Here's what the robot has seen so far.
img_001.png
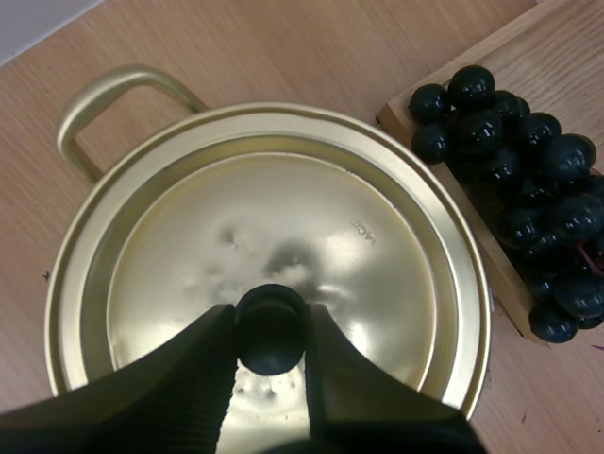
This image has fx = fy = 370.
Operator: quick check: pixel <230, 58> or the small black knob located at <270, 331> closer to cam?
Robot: The small black knob located at <270, 331>
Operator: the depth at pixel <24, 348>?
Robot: ~20.9cm
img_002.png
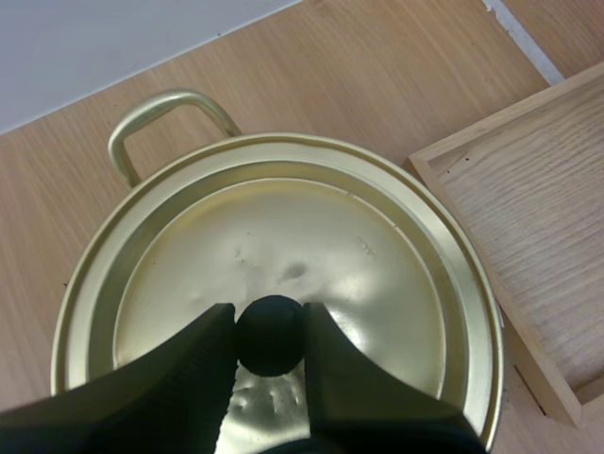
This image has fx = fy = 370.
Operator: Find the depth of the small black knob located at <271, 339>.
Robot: ~11.8cm
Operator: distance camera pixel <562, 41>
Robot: ~25.6cm
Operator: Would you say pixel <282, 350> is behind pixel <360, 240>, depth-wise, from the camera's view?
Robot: No
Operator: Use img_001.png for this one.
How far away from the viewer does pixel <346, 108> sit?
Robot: ~22.0cm
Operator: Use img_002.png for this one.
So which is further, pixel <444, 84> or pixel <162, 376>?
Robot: Pixel <444, 84>
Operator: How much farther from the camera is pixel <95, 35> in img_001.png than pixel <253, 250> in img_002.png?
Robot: 6.4cm
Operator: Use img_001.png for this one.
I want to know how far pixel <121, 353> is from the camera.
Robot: ~14.6cm
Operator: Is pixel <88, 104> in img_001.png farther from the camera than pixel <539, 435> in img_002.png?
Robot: No
